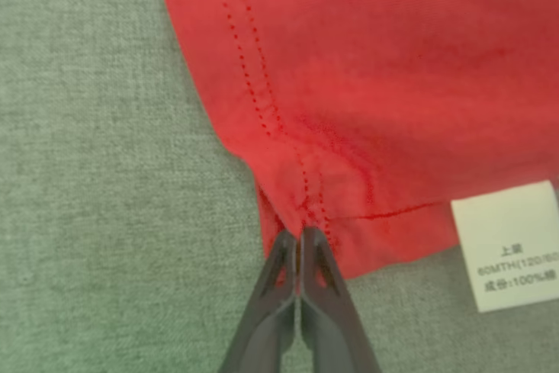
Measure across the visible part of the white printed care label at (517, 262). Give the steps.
Real size ≈ 3.3 cm
Edges: (502, 191), (526, 303)
Apparent size = √((526 - 502)² + (303 - 191)²) = 115 px
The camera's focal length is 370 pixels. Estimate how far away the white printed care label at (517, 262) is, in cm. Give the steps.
Distance from the camera = focal length · real size / apparent size = 370 · 3.3 / 115 = 10.6 cm
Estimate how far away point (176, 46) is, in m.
0.107
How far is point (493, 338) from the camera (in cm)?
11.4
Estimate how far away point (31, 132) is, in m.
0.096
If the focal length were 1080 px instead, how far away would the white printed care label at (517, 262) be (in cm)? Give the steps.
Distance from the camera = focal length · real size / apparent size = 1080 · 3.3 / 115 = 31.0 cm
